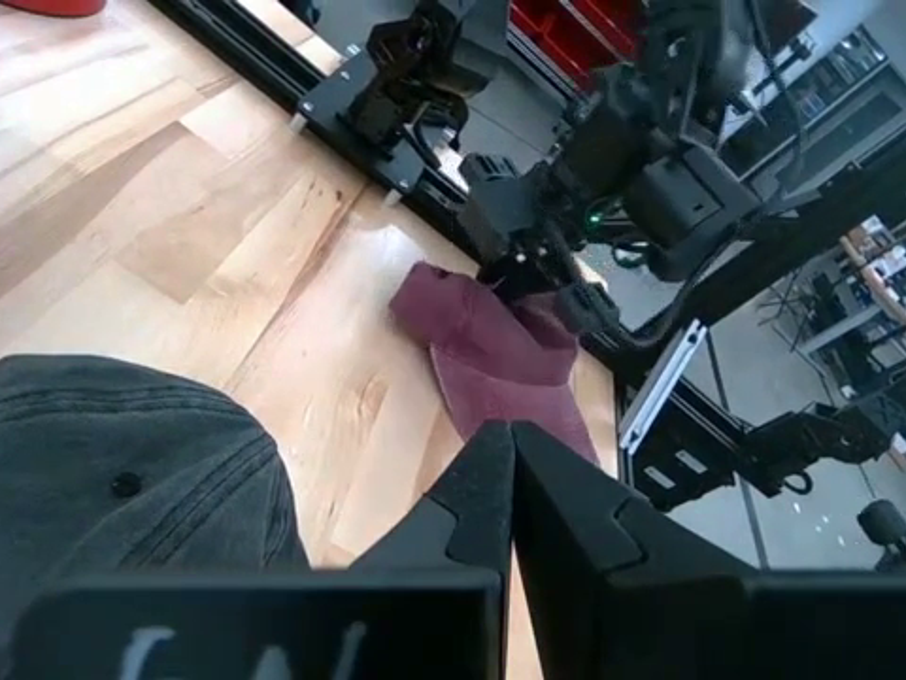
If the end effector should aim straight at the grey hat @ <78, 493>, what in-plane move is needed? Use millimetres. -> Left 140 millimeters, down 63 millimeters
